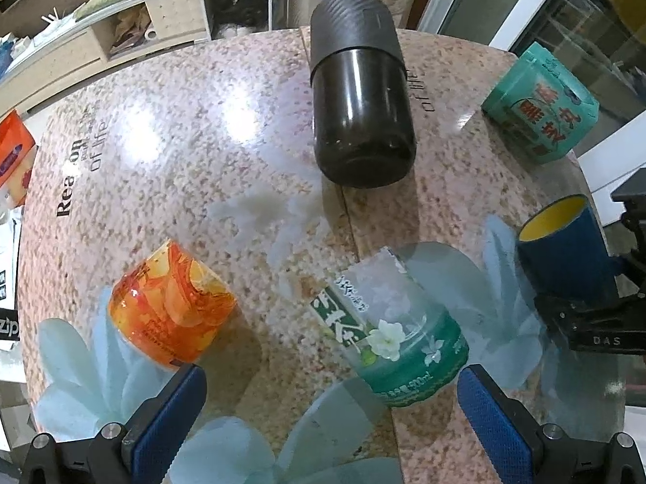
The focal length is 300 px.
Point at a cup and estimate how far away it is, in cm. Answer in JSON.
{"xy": [398, 339], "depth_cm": 14.2}
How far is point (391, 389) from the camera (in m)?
0.147
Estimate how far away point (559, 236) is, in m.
0.173
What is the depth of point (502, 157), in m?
0.250
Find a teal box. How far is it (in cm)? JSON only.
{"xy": [537, 102], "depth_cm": 18.6}
